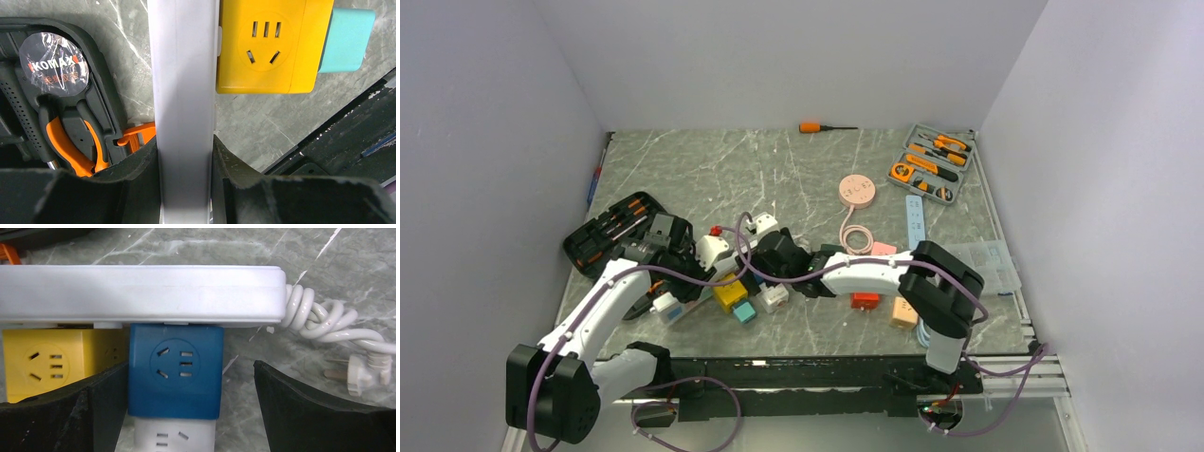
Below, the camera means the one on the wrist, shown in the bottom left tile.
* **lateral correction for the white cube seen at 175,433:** left
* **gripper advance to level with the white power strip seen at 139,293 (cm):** 0.8
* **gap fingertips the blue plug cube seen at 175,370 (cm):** 3.0
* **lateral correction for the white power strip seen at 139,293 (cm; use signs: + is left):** 2.8
